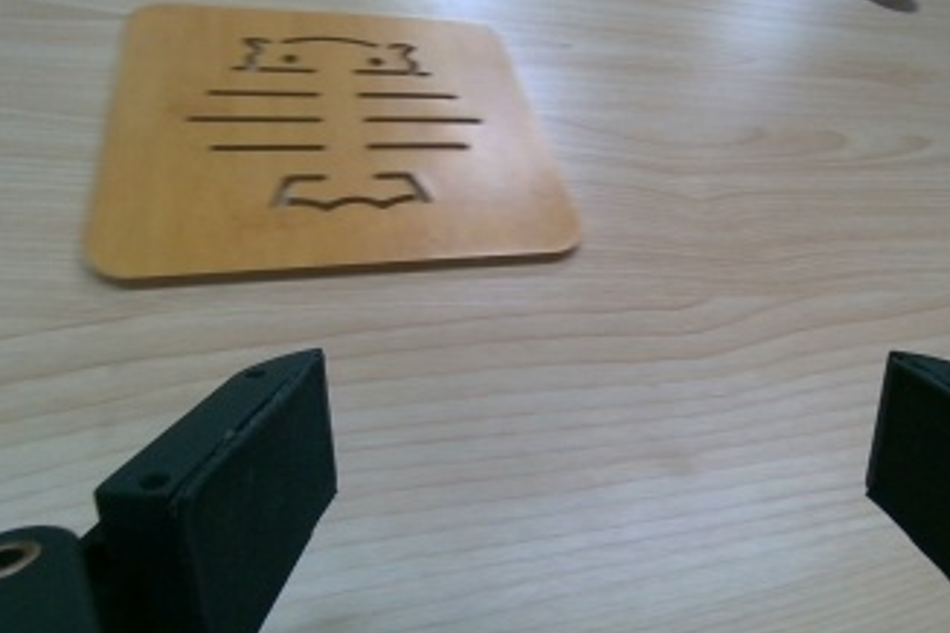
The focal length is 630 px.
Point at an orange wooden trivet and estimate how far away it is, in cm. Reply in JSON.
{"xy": [323, 140], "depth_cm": 20.6}
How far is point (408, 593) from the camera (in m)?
0.131
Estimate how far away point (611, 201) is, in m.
0.222
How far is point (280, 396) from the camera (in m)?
0.081
